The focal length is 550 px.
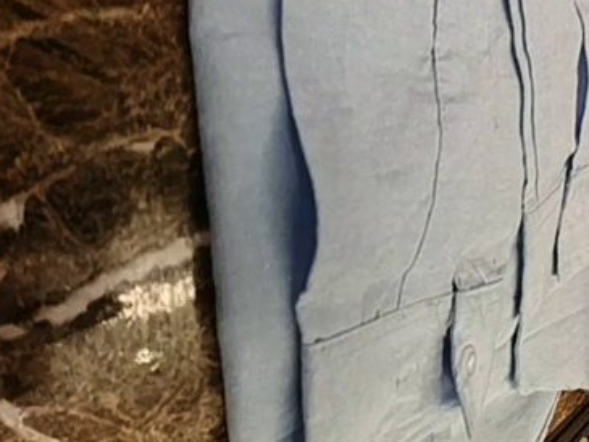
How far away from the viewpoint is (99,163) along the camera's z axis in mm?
108

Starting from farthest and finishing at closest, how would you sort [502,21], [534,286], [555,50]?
[534,286] → [555,50] → [502,21]

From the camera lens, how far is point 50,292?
107mm

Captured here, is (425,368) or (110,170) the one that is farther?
(425,368)

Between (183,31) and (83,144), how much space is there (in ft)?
0.107

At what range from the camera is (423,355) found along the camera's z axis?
0.182 metres

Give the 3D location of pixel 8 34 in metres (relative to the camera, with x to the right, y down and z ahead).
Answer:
(-0.053, -0.035, 0.090)

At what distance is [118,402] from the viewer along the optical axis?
12.4 cm

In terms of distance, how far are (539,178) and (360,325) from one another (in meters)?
0.106

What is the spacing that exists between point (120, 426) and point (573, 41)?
0.708ft

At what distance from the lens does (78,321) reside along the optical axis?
0.370ft

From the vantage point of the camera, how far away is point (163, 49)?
111mm

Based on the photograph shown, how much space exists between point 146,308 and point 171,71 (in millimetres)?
54

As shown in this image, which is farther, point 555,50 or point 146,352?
point 555,50

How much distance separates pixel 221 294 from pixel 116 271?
0.026 metres

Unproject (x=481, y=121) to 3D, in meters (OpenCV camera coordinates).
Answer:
(0.062, -0.032, 0.173)

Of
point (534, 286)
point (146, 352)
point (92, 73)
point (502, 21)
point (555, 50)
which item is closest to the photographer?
point (92, 73)

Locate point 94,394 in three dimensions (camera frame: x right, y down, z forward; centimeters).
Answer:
(-4.6, 4.1, 11.9)

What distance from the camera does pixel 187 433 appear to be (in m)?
0.140

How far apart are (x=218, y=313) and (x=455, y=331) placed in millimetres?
94

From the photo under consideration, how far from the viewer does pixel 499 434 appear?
0.811 ft

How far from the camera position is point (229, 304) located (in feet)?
0.429

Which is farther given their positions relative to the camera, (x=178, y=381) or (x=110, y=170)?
(x=178, y=381)
